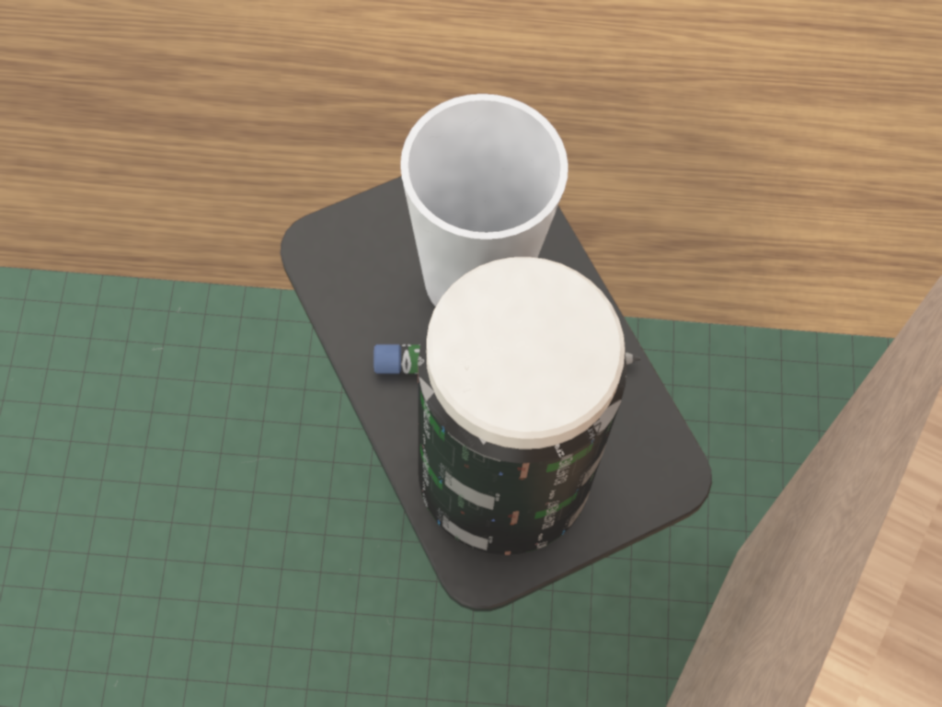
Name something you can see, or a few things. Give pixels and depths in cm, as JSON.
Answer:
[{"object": "jar", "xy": [516, 402], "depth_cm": 54.0}]

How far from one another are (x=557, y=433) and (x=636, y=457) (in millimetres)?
166

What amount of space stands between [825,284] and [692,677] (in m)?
0.989

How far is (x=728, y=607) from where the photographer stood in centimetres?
72.9

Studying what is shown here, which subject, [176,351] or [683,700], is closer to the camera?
[683,700]

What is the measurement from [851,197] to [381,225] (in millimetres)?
1080

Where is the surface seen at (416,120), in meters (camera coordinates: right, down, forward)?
(-0.064, -0.274, 1.720)

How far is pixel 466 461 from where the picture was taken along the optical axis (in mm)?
568

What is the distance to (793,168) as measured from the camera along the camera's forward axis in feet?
5.614

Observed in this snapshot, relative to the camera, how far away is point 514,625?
0.829 meters

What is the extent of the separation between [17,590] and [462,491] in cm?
34.6

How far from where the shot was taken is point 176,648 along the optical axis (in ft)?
2.681

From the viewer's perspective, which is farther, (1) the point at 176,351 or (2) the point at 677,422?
(1) the point at 176,351

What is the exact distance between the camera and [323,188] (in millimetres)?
1680

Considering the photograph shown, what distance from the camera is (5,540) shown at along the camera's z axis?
0.838 meters

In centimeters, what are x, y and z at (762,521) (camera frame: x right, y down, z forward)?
(15.5, 9.0, 78.1)

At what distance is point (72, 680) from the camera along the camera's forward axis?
0.808 m

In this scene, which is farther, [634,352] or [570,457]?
[634,352]
